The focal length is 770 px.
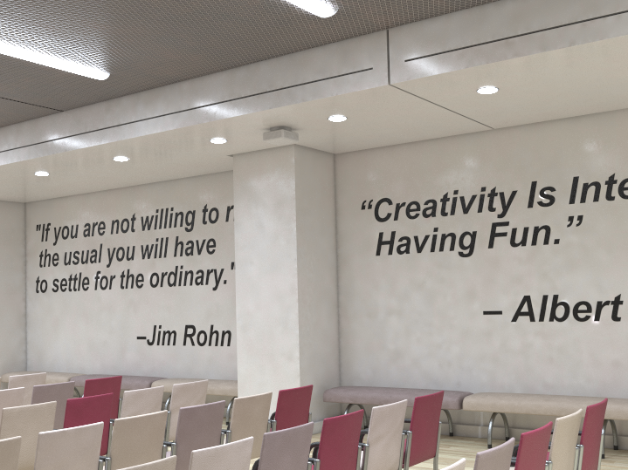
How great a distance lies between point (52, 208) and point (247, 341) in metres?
5.64

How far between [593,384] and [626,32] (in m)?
3.89

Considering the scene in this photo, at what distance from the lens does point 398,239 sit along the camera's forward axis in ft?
31.1

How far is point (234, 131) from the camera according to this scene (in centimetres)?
863

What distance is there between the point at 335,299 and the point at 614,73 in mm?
4580

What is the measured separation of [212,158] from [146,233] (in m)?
2.57

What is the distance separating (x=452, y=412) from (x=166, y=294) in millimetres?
4976

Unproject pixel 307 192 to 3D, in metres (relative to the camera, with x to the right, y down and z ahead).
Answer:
(-0.08, -0.53, 9.59)

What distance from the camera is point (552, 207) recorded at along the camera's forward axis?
837 cm

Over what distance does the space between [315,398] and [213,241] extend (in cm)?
307

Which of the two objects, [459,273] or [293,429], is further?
[459,273]

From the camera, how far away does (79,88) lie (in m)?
8.66

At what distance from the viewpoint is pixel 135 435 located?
16.4ft

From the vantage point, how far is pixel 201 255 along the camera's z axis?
1146 centimetres

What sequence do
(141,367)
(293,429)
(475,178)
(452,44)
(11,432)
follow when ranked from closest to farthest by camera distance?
(293,429), (11,432), (452,44), (475,178), (141,367)

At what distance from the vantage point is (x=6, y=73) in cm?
808

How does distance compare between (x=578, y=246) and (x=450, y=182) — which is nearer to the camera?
(x=578, y=246)

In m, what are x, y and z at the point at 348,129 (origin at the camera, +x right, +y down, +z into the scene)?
(0.38, -1.17, 8.65)

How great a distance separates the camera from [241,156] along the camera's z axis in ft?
32.6

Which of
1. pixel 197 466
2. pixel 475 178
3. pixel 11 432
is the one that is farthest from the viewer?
pixel 475 178

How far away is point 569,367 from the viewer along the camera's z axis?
8.15 m

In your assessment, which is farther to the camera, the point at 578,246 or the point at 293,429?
the point at 578,246

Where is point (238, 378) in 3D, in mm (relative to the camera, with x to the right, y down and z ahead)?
(-949, 1824, 9778)
